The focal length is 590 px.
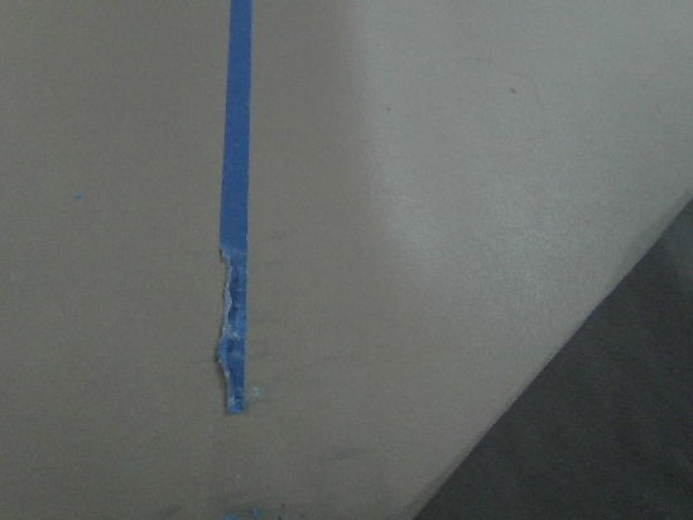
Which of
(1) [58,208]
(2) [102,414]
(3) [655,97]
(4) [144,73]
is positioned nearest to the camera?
(2) [102,414]

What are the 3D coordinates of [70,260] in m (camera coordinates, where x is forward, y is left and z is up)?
(0.199, 0.095, 0.000)

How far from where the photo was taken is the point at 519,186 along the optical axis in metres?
0.238

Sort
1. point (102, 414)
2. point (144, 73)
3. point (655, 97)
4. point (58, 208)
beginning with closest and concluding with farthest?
1. point (102, 414)
2. point (58, 208)
3. point (144, 73)
4. point (655, 97)

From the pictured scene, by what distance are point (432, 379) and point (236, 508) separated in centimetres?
7.2

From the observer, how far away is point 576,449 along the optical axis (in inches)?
7.34

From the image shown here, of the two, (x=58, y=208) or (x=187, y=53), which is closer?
(x=58, y=208)

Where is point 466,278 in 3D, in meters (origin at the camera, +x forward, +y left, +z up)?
(0.214, -0.043, -0.007)

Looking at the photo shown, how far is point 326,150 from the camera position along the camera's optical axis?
9.29 inches

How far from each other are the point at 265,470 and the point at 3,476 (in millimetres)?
74

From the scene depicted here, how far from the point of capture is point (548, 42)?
0.286 m

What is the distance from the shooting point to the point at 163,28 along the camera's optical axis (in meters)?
0.261

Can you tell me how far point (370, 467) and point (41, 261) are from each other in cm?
12.9

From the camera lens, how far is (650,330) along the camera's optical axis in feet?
0.693

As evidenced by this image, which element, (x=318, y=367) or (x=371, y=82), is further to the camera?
(x=371, y=82)

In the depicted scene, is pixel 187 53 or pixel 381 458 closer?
pixel 381 458

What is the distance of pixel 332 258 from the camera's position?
0.694ft

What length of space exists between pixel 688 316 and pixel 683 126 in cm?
9.9

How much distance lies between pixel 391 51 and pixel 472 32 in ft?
0.144

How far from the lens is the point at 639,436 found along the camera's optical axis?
191 mm

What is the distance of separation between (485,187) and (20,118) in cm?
18.5

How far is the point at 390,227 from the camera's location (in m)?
0.221

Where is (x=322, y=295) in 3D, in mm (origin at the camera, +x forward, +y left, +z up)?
(203, 8, -12)
